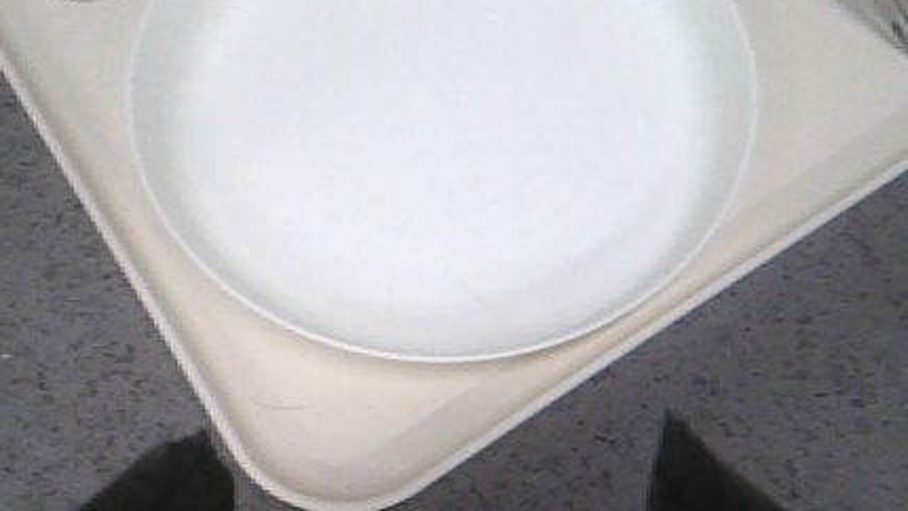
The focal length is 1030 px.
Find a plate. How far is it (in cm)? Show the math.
Pixel: (442, 79)
Edge pixels: (129, 100), (754, 100)
Apparent span = 754 - 129 = 625 px
True span ≈ 18.5 cm
Distance = focal length * true span / apparent span = 1030 * 18.5 / 625 = 30.5 cm
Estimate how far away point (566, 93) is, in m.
0.33
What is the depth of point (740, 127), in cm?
30.6
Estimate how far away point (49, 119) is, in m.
0.32
